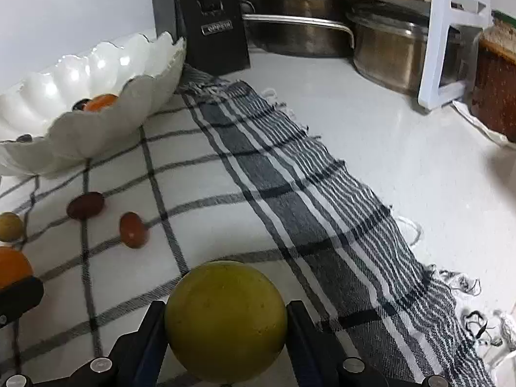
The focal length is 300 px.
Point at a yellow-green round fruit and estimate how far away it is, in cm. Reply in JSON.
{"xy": [226, 320], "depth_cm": 9.6}
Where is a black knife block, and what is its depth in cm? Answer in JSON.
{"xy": [210, 4], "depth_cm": 30.0}
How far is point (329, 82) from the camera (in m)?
0.332
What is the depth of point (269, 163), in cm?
22.8
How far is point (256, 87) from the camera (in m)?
0.332
